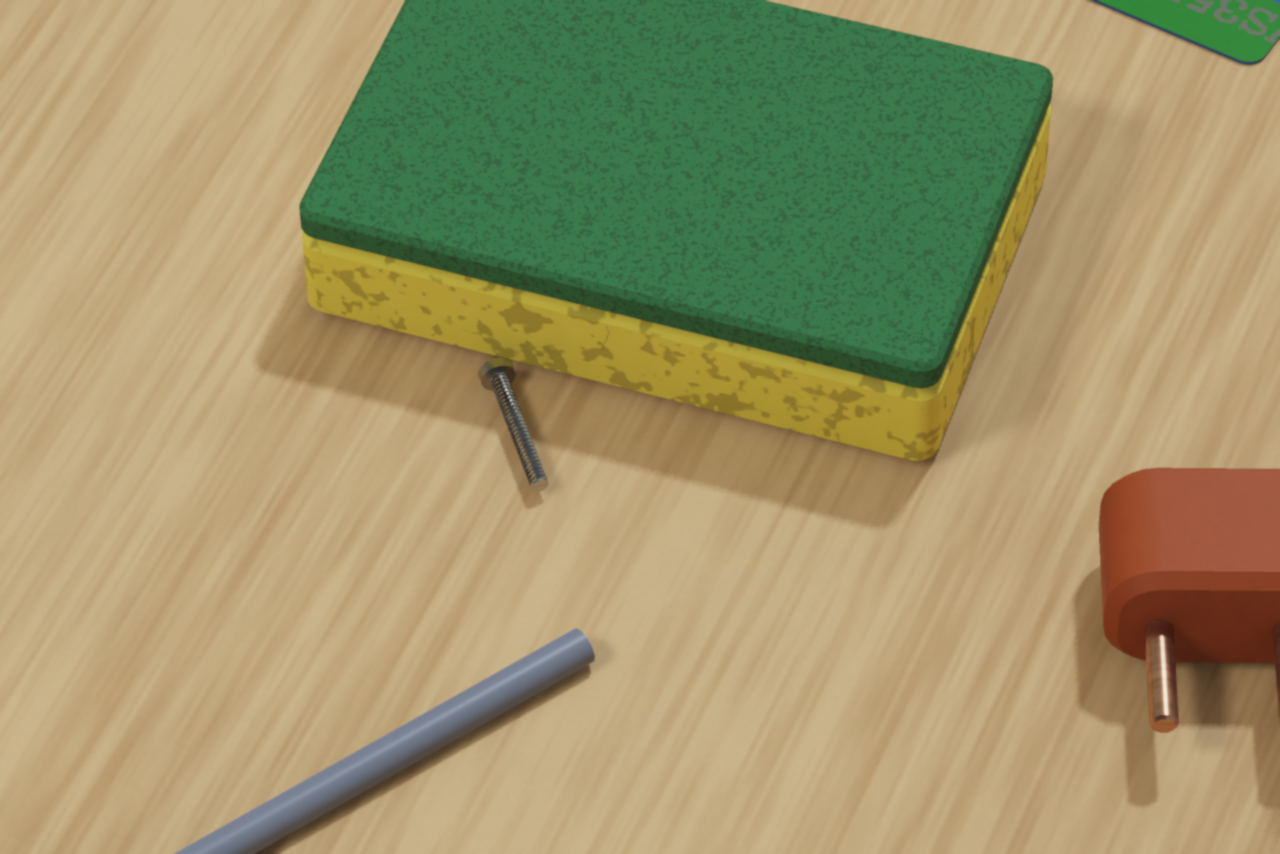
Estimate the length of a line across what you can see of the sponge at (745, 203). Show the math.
Real size ~ 10.8 cm
Edges: (351, 104), (1007, 270)
Size in pixels = sqrt((1007 - 351)**2 + (270 - 104)**2) = 677 px
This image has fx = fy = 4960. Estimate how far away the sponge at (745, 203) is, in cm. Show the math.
Distance = focal length * real size / size in pixels = 4960 * 10.8 / 677 = 79.1 cm
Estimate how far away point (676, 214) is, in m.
0.77
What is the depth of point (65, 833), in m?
0.73
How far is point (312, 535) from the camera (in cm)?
76.5
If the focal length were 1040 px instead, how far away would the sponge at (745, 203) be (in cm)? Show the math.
Distance = focal length * real size / size in pixels = 1040 * 10.8 / 677 = 16.6 cm
